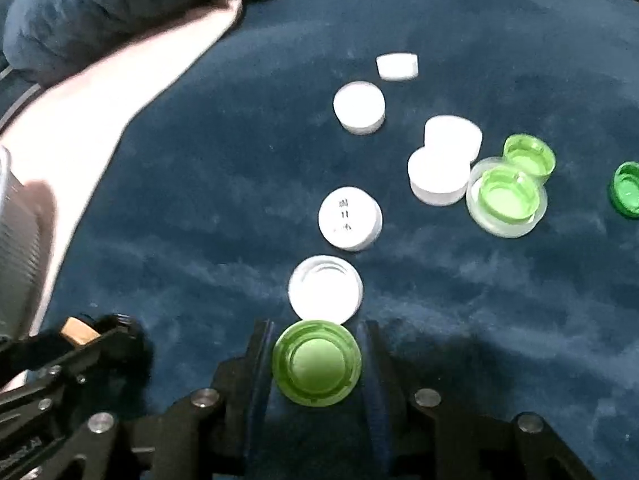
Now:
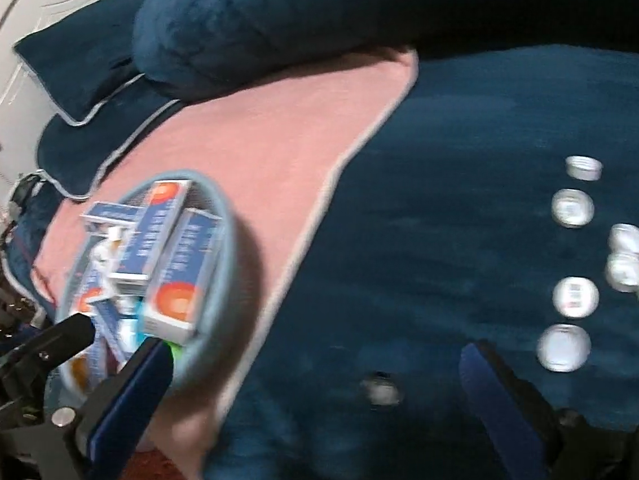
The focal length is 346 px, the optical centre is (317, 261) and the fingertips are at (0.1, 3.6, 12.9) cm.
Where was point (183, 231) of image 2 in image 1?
out of view
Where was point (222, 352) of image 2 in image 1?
[16, 314]
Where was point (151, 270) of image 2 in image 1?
out of view
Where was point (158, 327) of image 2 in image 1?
out of view
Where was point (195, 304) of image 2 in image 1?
out of view
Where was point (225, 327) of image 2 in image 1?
[2, 290]
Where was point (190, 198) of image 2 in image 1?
out of view
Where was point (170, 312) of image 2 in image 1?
out of view
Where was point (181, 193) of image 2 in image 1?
out of view
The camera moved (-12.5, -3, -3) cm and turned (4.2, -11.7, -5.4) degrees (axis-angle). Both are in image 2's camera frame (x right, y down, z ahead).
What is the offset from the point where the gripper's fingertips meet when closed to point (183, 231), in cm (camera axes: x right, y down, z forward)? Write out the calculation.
Match in image 1: out of view, so can't triangulate
Estimated depth ≈ 25.7 cm
Right of the camera ≈ -10.5 cm
Down from the camera ≈ -2.3 cm
Offset = (right, down, depth) - fingertips = (-10.5, -2.3, 25.7) - (0.1, 3.6, 12.9) = (-10.6, -5.9, 12.8) cm
Would the fingertips close on that exact spot? no
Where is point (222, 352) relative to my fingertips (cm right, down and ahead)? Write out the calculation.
Match in image 1: (16, 314)
Lens distortion: too large to triangulate
Estimated depth ≈ 25.1 cm
Right of the camera ≈ -7.3 cm
Down from the camera ≈ 7.0 cm
Offset = (right, down, depth) - fingertips = (-7.3, 7.0, 25.1) - (0.1, 3.6, 12.9) = (-7.4, 3.4, 12.2) cm
Would the fingertips close on that exact spot? no
